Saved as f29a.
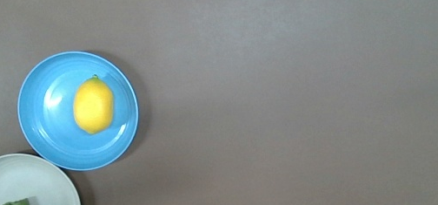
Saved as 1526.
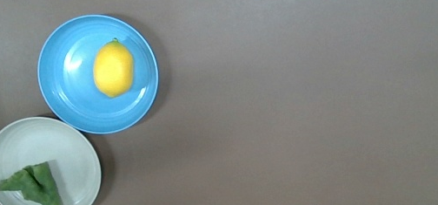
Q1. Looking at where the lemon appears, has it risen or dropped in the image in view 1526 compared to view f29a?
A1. risen

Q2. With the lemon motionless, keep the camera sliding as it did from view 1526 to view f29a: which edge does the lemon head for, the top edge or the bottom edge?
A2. the bottom edge

